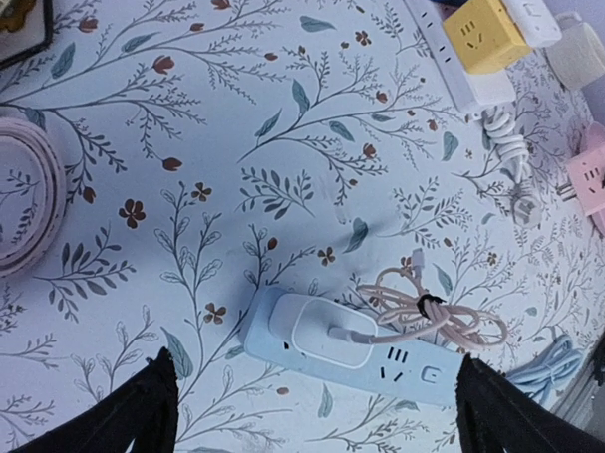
Is a leftward sweep from the image centre the one that risks meeting the cube near (488, 42)?
A. no B. yes
=> A
If the light-blue plastic power strip near (415, 370) were moved farther out on its current side of the gripper, which way would it go in the image, left or right?
A. left B. right
=> B
